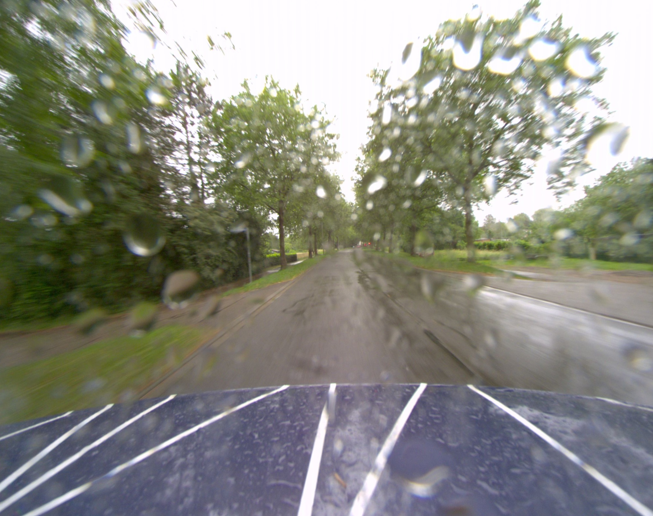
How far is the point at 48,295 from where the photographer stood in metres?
12.7

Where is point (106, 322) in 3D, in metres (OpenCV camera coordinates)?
(-9.48, 2.78, 11.92)

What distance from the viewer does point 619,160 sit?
5079cm

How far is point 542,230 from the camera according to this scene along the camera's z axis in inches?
1931

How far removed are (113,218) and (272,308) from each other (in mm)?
10859

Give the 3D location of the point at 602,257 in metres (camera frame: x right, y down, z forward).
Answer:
(26.94, -0.07, 25.24)

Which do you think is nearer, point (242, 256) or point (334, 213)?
point (242, 256)

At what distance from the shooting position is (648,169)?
28111mm

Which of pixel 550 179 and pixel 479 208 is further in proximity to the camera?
pixel 479 208

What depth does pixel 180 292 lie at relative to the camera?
56.6ft

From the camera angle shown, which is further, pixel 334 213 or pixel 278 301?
pixel 334 213

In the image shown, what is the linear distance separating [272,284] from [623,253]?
99.2 ft

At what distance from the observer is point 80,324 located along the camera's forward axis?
12.2 metres

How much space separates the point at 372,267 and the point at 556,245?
28.0 meters

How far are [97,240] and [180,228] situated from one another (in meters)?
3.80

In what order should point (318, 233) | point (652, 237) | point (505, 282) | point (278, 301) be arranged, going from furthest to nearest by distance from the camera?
point (318, 233)
point (652, 237)
point (505, 282)
point (278, 301)

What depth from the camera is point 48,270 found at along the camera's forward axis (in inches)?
522

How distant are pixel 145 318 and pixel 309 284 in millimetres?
6765

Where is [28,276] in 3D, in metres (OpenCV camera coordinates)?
(-12.71, 0.75, 11.86)

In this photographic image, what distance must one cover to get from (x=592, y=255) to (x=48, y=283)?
4223 cm

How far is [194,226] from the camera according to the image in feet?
44.9

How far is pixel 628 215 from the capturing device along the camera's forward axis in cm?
3100

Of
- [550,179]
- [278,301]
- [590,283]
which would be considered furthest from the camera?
[550,179]
